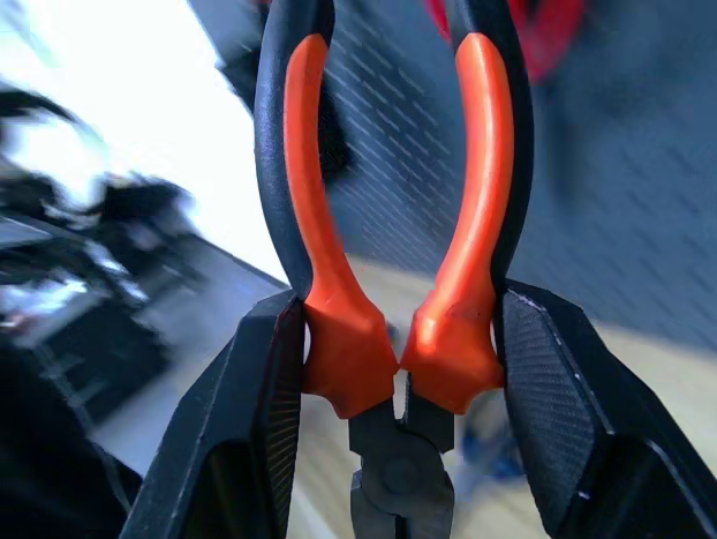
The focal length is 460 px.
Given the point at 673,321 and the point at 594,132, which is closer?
the point at 594,132

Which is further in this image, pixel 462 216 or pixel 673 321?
pixel 673 321

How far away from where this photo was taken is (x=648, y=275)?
277 millimetres

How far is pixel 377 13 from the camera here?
29.1 cm

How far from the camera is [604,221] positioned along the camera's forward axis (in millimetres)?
274

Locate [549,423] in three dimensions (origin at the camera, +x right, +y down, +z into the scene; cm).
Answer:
(3.0, 2.4, 7.1)

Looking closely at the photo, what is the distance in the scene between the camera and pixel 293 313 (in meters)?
0.083

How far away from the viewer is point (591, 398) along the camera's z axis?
0.062 meters

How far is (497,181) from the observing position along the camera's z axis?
84mm

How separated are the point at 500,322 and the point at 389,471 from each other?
37 millimetres

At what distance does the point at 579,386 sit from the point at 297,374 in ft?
0.154

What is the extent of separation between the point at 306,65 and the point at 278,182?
2.4cm

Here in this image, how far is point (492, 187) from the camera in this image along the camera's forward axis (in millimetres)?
84

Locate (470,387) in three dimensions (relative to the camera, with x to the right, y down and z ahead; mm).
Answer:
(21, 22, 86)

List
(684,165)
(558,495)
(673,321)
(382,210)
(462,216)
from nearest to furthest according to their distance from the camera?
1. (558,495)
2. (462,216)
3. (684,165)
4. (673,321)
5. (382,210)

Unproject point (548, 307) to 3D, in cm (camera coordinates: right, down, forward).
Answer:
(3.1, 0.6, 7.5)

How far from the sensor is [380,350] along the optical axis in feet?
0.289

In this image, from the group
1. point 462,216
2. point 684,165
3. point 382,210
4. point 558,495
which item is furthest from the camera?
point 382,210

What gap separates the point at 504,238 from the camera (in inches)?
3.39

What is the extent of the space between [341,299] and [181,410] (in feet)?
0.114

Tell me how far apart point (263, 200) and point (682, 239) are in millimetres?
247

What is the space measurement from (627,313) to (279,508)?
310mm

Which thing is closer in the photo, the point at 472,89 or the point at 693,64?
the point at 472,89
